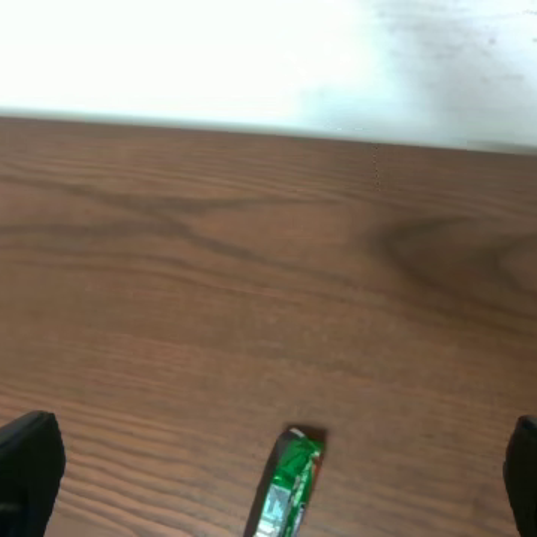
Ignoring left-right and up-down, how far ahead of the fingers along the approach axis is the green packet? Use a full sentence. Moving straight along its axis, the tool tip reaches the level of the green packet after 15.5 cm.
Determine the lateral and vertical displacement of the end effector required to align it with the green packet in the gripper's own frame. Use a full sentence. The in-plane displacement between the gripper axis and the green packet amounts to 0.5 cm right and 19.7 cm down.
